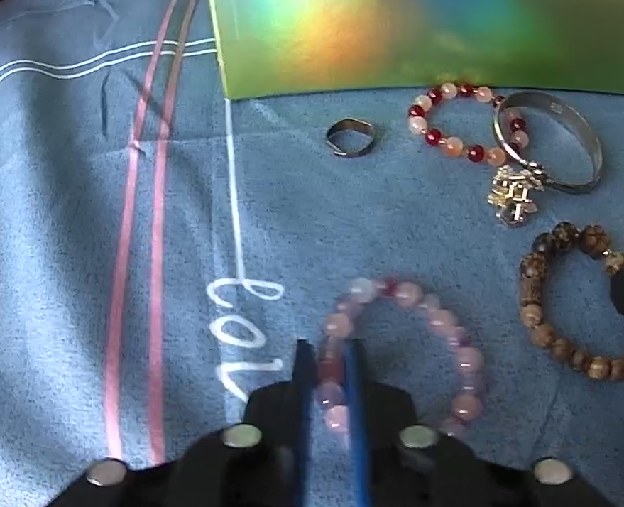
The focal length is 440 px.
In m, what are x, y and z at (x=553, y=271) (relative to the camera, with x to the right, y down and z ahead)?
(0.091, 0.007, 0.148)

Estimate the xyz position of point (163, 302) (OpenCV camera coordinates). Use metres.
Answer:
(-0.051, 0.017, 0.145)

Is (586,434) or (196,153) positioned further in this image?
(196,153)

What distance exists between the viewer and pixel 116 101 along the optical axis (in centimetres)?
21.2

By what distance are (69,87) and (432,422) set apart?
261mm

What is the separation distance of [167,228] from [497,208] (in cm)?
13.1

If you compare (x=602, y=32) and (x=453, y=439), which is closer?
(x=453, y=439)

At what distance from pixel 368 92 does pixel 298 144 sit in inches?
2.02

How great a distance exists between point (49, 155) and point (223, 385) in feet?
0.487

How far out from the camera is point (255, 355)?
134 mm

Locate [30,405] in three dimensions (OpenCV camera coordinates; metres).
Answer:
(-0.097, 0.053, 0.122)

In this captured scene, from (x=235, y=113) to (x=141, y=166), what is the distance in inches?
2.07

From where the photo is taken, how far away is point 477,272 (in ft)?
0.489

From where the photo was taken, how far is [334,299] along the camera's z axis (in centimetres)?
14.5

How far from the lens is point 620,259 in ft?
0.471

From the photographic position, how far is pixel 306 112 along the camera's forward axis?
20.0cm

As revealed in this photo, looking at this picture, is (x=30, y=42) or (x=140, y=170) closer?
(x=140, y=170)

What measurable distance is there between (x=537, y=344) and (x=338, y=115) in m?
0.133

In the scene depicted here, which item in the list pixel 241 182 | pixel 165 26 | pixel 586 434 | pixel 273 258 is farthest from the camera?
pixel 165 26

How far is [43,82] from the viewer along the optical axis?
0.226 m

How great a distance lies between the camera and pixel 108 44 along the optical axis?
9.88 inches

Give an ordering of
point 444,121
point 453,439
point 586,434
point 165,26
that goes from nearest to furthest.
1. point 453,439
2. point 586,434
3. point 444,121
4. point 165,26

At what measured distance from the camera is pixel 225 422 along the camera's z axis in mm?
122
